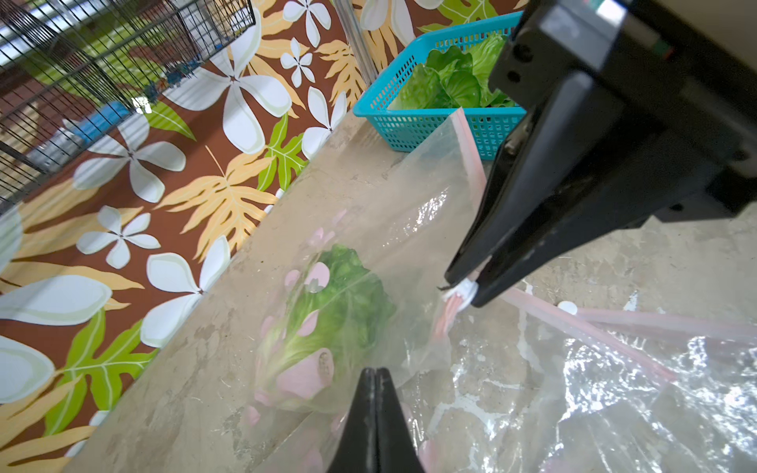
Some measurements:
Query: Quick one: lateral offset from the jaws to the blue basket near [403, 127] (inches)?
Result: Measured left/right from the fingertips, the blue basket near [403, 127] sits 1.8 in right.
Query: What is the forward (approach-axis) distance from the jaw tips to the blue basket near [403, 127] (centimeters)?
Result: The along-axis distance from the fingertips to the blue basket near [403, 127] works out to 42.0 cm.
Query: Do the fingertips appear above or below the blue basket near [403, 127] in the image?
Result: In the image, the fingertips are below the blue basket near [403, 127].
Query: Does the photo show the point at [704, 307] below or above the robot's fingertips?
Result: In the photo, the point at [704, 307] is above the robot's fingertips.
